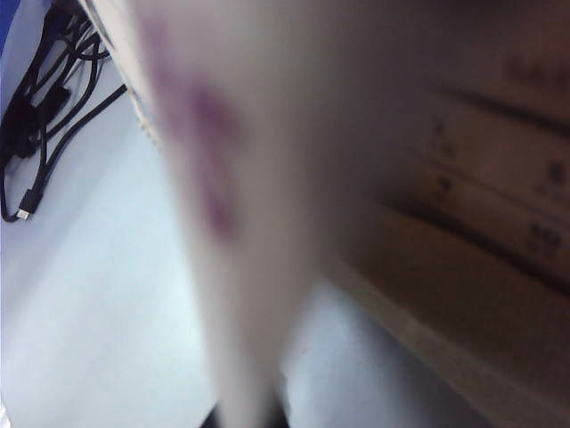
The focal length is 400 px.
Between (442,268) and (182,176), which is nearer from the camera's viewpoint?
(442,268)

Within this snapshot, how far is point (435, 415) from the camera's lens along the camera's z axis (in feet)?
0.373

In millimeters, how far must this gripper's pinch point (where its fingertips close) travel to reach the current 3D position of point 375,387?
49

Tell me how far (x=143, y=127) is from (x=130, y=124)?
2.0 cm

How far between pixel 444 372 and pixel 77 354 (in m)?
0.195

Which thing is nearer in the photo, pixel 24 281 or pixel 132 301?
pixel 132 301

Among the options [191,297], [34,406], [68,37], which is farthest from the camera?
[68,37]

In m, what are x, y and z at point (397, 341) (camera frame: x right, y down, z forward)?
(0.033, 0.040, 0.126)

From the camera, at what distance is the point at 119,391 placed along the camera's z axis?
0.634 ft

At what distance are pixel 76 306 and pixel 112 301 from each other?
36 millimetres

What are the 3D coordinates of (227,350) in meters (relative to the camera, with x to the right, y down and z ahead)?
(-0.025, 0.055, 0.163)

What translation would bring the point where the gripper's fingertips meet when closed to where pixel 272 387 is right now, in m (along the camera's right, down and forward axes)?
(0.003, 0.026, 0.051)

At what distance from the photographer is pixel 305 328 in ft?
0.479

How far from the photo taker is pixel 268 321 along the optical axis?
0.511 feet

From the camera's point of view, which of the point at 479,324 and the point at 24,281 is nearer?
the point at 479,324

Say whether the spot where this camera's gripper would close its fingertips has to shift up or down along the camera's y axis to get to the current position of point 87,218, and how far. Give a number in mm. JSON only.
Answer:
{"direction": "up", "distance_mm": 34}

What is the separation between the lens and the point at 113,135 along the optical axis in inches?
11.15

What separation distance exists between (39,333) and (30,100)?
0.798 feet

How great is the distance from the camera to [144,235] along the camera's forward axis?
0.223 m

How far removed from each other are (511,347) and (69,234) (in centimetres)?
26.5

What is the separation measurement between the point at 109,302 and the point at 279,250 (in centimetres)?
11.5

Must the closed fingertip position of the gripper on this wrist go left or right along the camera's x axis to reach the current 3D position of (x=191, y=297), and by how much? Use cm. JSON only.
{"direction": "left", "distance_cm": 3.7}

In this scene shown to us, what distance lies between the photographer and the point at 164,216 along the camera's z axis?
218mm

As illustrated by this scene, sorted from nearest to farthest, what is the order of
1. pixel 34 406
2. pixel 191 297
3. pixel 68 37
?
pixel 191 297 < pixel 34 406 < pixel 68 37

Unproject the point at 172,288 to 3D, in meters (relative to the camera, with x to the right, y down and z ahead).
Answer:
(-0.057, 0.036, 0.195)

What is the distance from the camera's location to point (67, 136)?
323mm

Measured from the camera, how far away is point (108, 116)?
298 millimetres
